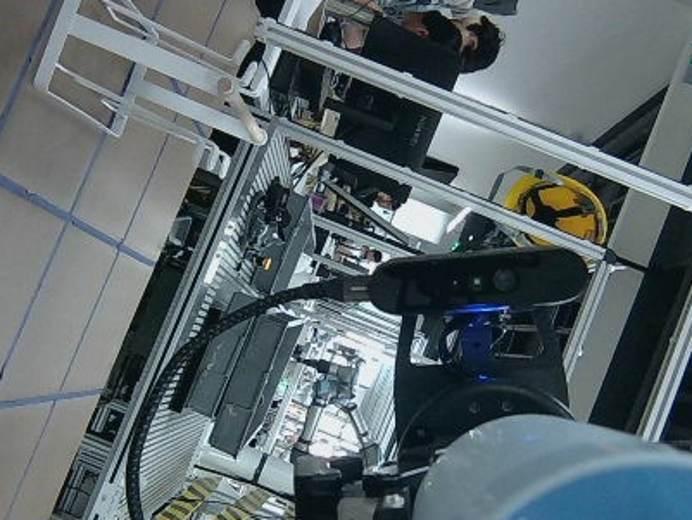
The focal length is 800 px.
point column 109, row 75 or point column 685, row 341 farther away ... point column 685, row 341
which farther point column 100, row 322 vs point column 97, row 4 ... point column 100, row 322
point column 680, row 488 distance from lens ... 16.2 cm
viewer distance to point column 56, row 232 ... 92.9 cm
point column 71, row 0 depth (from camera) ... 74.8 cm
